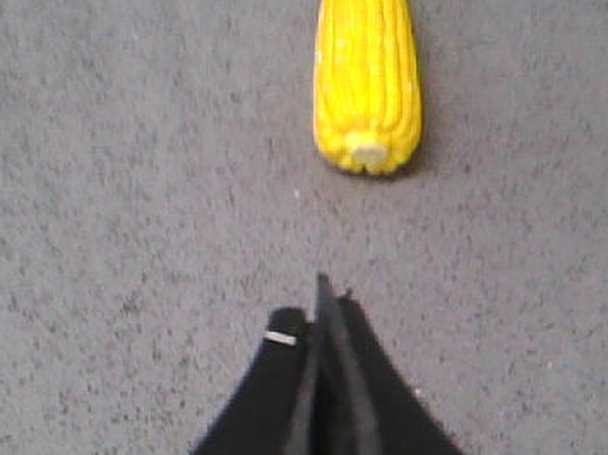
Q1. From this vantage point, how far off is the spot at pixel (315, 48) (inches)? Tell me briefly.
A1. 18.1 inches, roughly.

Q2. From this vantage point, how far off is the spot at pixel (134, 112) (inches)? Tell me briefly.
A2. 17.0 inches, roughly.

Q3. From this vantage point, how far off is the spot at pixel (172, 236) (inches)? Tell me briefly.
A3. 15.0 inches, roughly.

